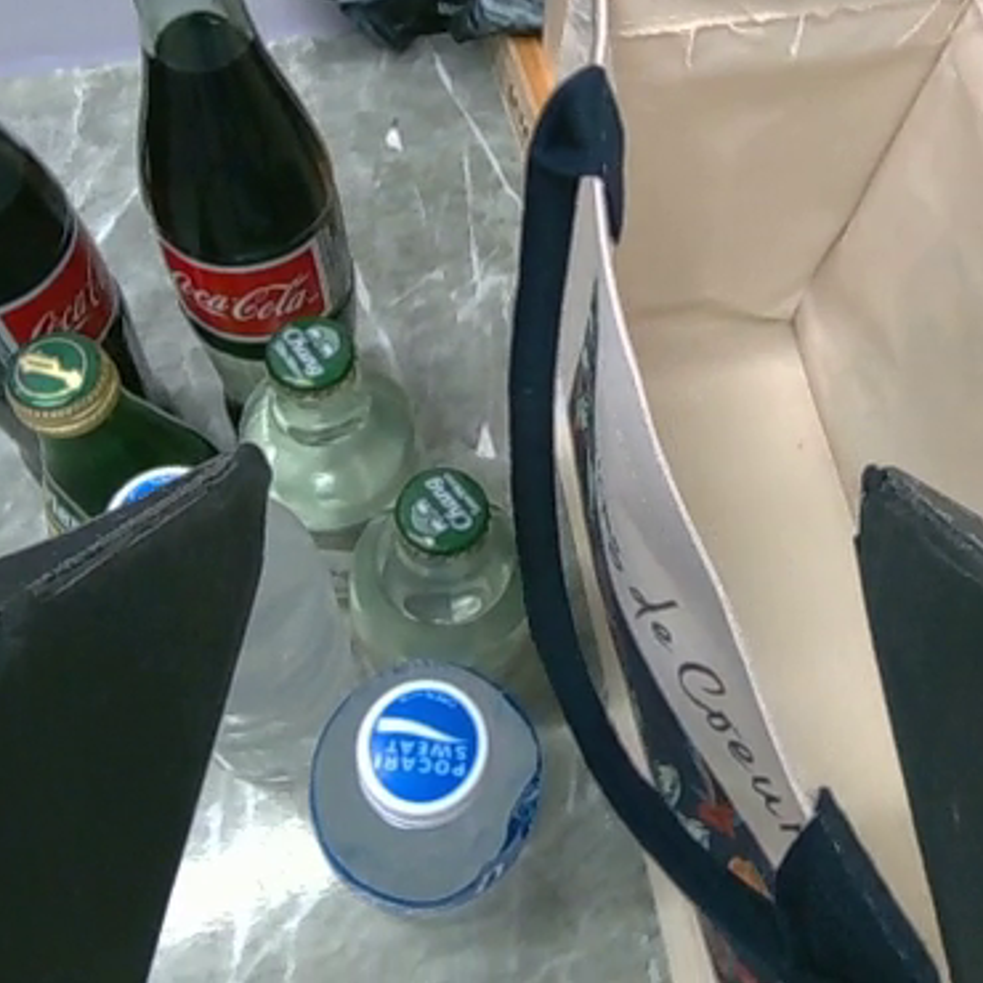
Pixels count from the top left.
Prompt: Is the blue-capped bottle seen at [426, 777]'s width bigger than 3.9 cm?
A) No
B) Yes
Response: B)

Prompt: Report the depth value at the blue-capped bottle seen at [426, 777].
A) 11 cm
B) 23 cm
C) 50 cm
Response: B)

